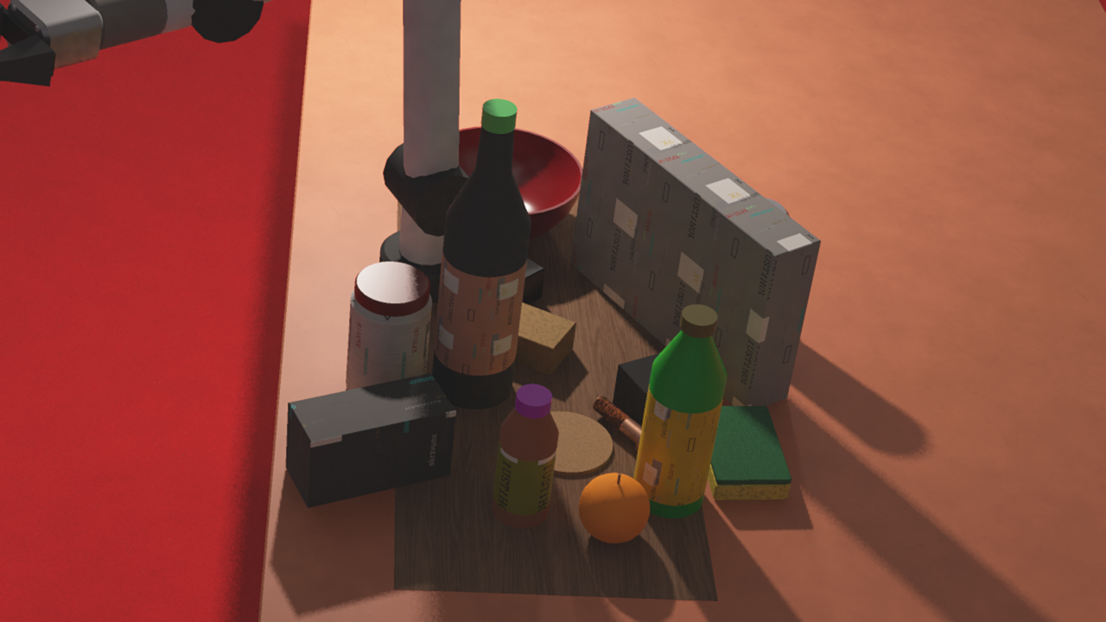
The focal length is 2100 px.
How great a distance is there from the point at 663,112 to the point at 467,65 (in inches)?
9.38

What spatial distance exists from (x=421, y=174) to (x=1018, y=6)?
1.06 metres

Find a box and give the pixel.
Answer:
[692, 247]

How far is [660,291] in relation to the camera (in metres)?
2.03

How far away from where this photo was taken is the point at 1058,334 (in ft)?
7.00

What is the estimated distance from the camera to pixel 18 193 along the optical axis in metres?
3.32

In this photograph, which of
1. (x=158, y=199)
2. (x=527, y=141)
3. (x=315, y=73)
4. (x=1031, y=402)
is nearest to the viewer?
(x=1031, y=402)

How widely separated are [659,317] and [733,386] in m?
0.11

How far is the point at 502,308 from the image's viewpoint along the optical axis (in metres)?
1.88

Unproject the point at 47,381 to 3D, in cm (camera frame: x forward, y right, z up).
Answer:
(294.9, -70.9, -9.9)

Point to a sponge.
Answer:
[747, 457]

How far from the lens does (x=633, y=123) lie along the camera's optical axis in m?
2.03

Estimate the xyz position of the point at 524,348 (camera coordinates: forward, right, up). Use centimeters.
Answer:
(198.8, -2.7, -3.6)

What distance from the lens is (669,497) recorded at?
72.04 inches

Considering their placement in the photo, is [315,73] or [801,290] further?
[315,73]

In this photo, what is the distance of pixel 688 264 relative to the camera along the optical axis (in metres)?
1.98

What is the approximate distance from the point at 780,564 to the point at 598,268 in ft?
1.38

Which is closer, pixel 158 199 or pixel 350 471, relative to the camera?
pixel 350 471

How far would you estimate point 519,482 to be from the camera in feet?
5.85
